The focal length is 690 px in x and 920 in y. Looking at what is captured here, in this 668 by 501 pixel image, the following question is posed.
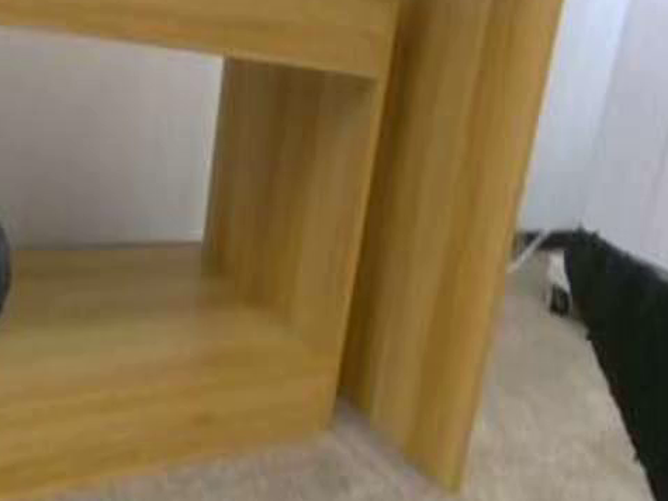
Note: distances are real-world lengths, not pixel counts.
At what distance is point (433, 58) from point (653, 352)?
845mm

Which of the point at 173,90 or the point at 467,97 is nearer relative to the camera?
the point at 467,97

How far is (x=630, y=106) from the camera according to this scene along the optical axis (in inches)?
60.31

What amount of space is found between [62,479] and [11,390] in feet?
0.317

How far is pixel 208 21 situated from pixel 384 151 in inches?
13.82

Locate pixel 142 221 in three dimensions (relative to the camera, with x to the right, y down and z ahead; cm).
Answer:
(-37.1, -4.2, 127.4)

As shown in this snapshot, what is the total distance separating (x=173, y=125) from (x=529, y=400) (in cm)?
74.5

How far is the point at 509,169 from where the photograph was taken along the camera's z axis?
33.44 inches

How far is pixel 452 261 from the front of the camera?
91.6 cm

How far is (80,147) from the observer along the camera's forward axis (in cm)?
116.1

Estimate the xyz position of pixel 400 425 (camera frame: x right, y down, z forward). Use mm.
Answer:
(88, 186, 992)

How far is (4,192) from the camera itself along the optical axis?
109.2 cm

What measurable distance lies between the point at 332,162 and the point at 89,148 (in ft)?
1.604

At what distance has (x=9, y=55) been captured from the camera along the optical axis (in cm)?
104.7

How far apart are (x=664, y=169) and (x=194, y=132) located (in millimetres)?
949

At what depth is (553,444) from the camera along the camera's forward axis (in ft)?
3.718

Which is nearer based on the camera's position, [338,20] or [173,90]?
[338,20]

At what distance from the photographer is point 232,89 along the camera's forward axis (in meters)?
1.128

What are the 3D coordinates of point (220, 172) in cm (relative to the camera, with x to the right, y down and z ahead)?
(-20.1, -10.2, 116.4)

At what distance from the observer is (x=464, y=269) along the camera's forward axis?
35.43 inches
